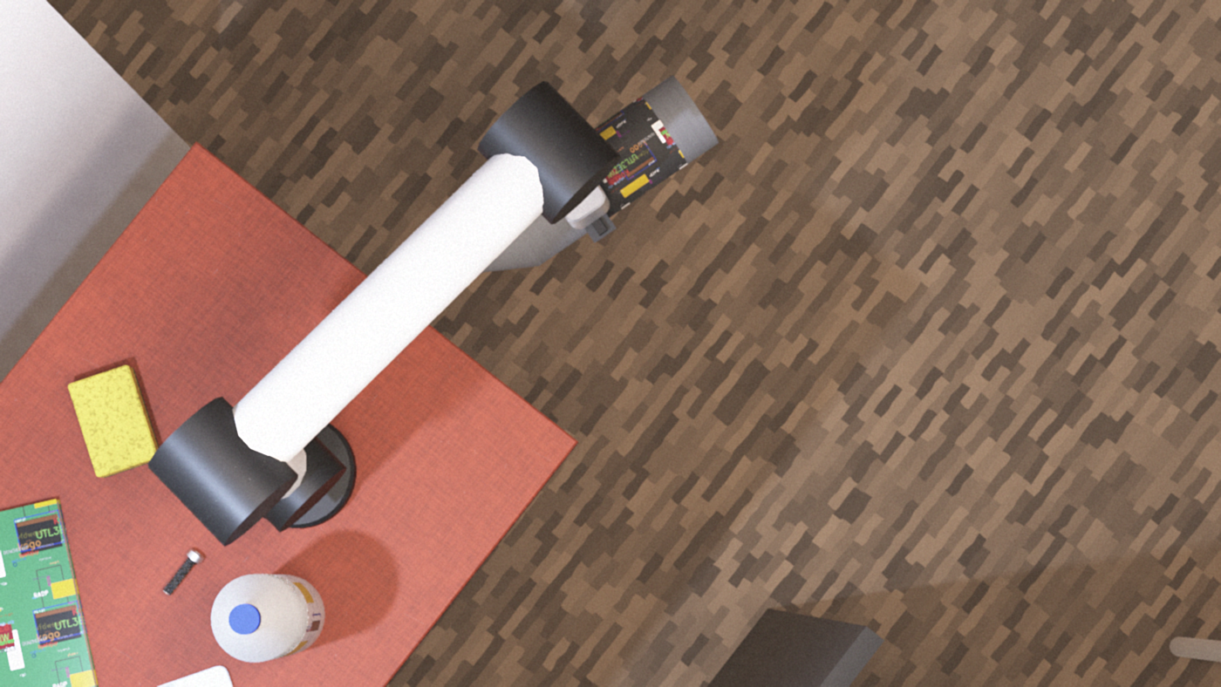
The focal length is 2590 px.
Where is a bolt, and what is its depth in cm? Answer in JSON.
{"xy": [183, 571], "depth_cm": 281.8}
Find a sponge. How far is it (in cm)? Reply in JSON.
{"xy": [114, 421], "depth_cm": 281.4}
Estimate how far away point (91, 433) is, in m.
2.81
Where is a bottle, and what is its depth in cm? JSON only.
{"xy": [267, 616], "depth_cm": 254.8}
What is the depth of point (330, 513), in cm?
280.4
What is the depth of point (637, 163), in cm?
272.3
